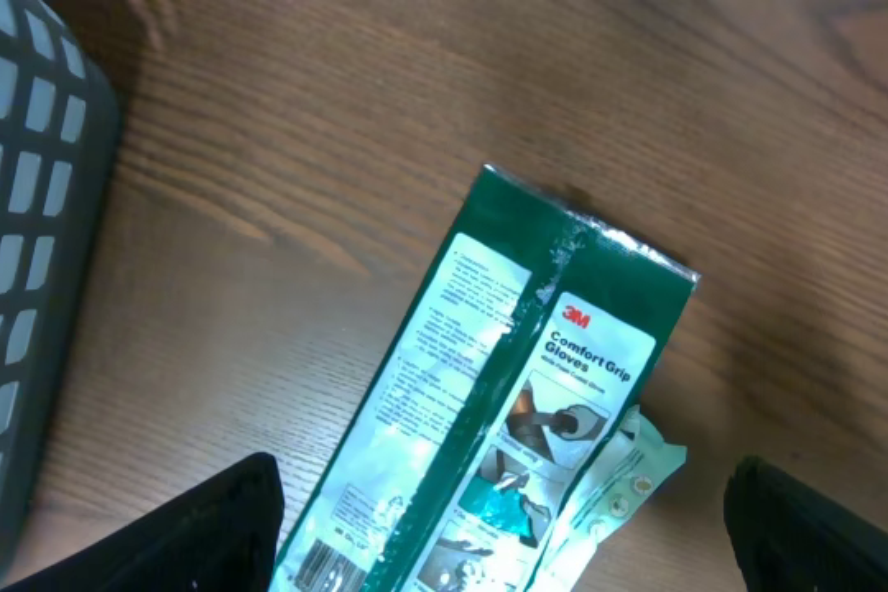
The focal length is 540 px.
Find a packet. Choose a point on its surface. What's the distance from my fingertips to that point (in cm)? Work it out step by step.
Where the fingertips would meet: pixel (495, 486), depth ≈ 9.5 cm
Packet: pixel (546, 309), depth ≈ 29.9 cm
Forward = object depth - fingertip depth = 29.9 - 9.5 = 20.4 cm
Right of the fingertips ≈ 2.7 cm
Down from the fingertips ≈ -2.7 cm
Total distance = sqrt(forward^2 + right^2 + down^2) = sqrt(20.4^2 + 2.7^2 + (-2.7)^2) = 20.8 cm
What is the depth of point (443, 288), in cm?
31.0
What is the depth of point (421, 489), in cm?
30.1
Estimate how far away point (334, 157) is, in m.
0.311
